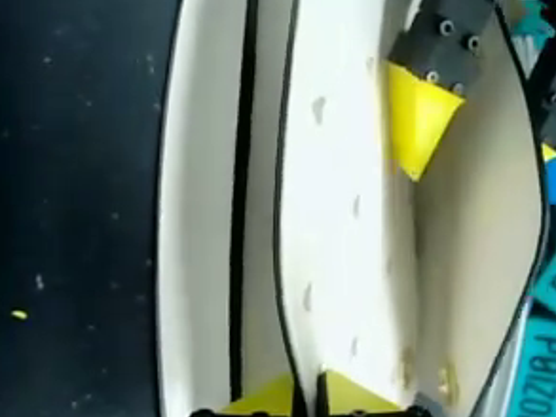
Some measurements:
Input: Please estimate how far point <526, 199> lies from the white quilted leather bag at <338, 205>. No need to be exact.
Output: ~64 mm
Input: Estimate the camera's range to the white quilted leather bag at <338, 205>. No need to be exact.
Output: I'd say 113 mm.
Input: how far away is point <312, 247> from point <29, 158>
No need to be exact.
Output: 77 mm or so.
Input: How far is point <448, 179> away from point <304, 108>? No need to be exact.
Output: It's about 80 mm.
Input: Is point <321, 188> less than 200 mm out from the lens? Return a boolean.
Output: True
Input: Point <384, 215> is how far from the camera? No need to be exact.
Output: About 138 mm.
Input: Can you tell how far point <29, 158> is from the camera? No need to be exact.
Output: The depth is 89 mm.
